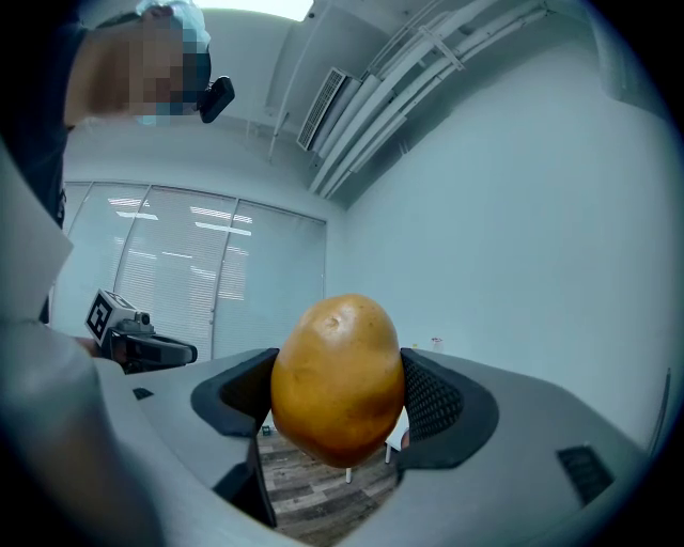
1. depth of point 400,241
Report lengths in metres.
1.311 metres from the camera.
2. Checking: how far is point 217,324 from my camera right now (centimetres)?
120.4 centimetres, roughly.
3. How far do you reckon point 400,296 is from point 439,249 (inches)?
They're about 18.2 inches apart.
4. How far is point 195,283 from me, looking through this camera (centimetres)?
Close to 117.5 centimetres.
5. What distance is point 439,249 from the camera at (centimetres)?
It's roughly 98.5 centimetres from the lens.
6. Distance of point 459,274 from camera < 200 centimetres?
Yep.
